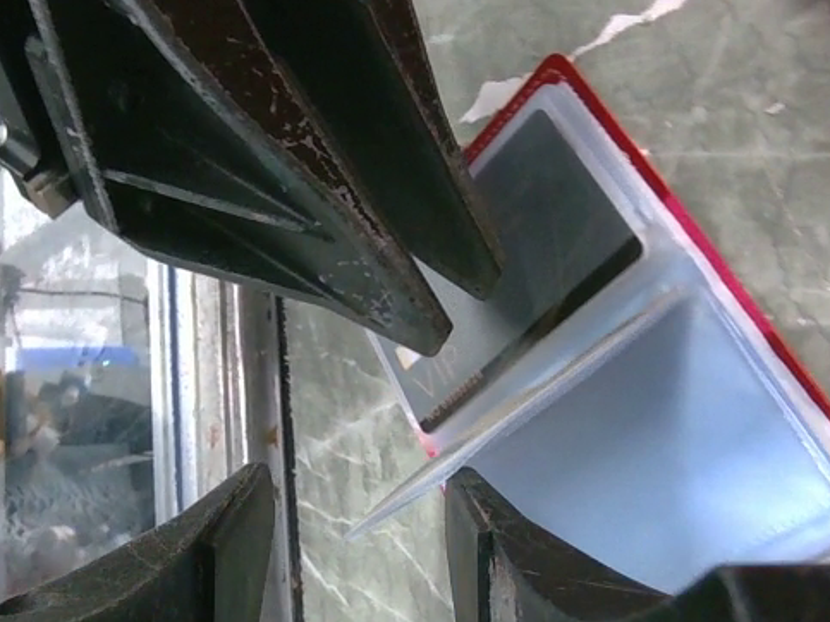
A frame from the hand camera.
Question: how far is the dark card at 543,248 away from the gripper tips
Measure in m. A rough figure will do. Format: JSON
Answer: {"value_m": 0.08}

